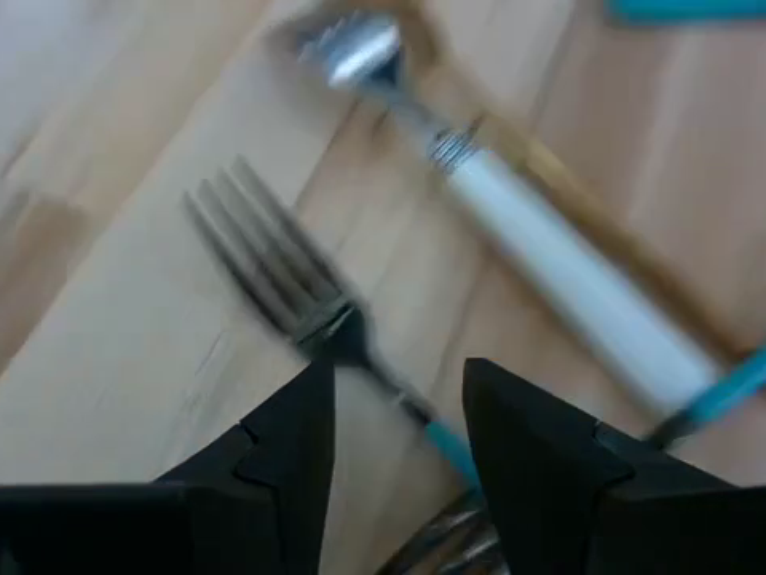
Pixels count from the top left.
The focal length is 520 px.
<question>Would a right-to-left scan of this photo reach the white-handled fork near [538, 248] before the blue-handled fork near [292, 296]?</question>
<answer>Yes</answer>
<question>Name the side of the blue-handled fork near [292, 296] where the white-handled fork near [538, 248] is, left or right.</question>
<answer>Right</answer>
